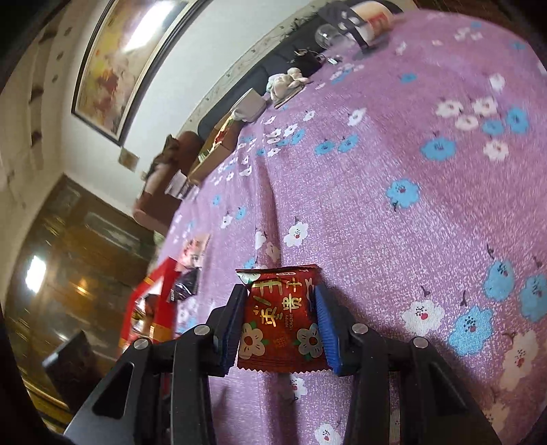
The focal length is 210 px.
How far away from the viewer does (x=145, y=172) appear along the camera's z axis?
7.182 feet

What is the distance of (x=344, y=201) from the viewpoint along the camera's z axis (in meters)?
0.15

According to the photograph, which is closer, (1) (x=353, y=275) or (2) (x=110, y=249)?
(1) (x=353, y=275)

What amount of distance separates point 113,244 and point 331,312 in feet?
11.44

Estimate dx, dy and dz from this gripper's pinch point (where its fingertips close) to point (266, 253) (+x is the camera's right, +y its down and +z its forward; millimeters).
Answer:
(-11, -22, 40)

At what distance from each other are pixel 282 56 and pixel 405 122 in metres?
1.39

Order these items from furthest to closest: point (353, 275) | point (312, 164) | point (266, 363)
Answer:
point (312, 164)
point (353, 275)
point (266, 363)

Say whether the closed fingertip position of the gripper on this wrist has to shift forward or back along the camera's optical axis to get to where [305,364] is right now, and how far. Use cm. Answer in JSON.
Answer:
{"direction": "back", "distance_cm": 3.6}

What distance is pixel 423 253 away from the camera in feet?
0.30

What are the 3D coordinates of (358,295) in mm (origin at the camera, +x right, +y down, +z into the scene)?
(44, 33, 107)

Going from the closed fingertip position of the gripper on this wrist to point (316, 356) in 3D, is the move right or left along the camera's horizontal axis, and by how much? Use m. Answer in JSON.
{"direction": "right", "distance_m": 0.019}

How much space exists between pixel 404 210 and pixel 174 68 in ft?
6.55

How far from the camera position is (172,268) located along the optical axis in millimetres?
325

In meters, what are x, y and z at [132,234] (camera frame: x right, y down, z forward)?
(-2.340, -0.014, 2.771)

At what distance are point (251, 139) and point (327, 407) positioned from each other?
0.43 metres

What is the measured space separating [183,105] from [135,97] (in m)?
0.56

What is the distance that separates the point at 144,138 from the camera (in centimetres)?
176.1

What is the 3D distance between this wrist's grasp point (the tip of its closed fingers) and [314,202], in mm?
82

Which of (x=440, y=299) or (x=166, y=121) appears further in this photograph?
(x=166, y=121)

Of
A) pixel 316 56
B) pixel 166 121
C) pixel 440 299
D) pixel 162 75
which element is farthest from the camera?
pixel 166 121

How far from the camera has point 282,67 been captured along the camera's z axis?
104.8cm

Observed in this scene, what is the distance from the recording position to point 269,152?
27.6 cm

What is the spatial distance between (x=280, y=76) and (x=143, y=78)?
1.83 metres

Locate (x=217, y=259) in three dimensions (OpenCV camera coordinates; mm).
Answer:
(-75, 29, 249)

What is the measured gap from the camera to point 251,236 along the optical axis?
0.22 meters

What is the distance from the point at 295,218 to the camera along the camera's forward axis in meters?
0.18

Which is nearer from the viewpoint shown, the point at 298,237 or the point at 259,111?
the point at 298,237
